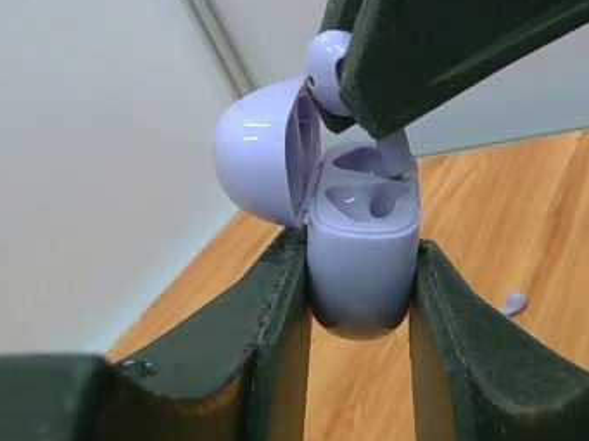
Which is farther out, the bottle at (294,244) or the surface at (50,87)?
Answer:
I can't spot any bottle.
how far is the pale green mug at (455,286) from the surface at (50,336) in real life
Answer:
I can't answer that: there isn't a pale green mug in the photo.
